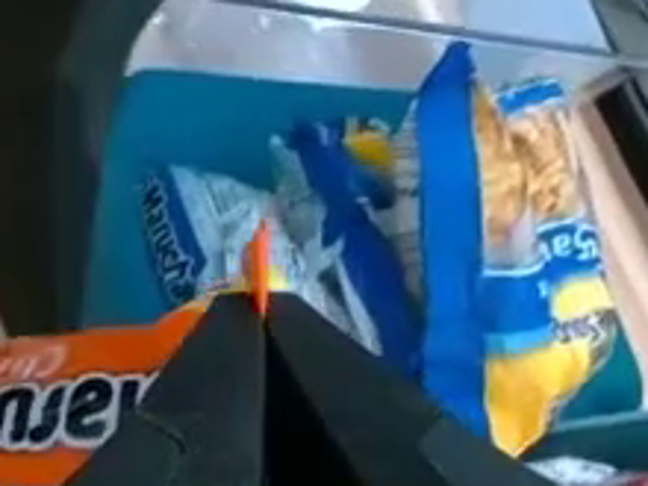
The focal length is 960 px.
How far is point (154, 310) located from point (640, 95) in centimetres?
33.4

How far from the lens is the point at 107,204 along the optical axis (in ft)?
1.023

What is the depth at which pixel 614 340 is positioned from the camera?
32.4 cm

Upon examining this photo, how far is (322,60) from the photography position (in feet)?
1.072

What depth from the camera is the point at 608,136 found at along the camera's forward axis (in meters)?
0.521

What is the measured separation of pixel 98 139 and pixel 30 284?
0.088ft

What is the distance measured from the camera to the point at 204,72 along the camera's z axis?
30.5 cm

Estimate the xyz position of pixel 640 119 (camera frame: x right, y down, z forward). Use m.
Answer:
(0.158, -0.064, 0.513)

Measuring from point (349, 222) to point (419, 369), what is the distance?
0.171ft

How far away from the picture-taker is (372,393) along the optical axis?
0.265 feet

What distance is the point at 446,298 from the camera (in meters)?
0.265

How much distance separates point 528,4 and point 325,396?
39.1cm

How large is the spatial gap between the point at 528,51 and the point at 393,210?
97mm

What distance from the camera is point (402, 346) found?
27.7cm

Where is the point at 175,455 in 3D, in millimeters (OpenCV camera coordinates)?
(-11, 15, 68)

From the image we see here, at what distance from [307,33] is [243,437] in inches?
9.90

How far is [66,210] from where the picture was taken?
6.00 inches

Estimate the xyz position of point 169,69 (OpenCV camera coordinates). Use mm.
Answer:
(-49, -55, 297)
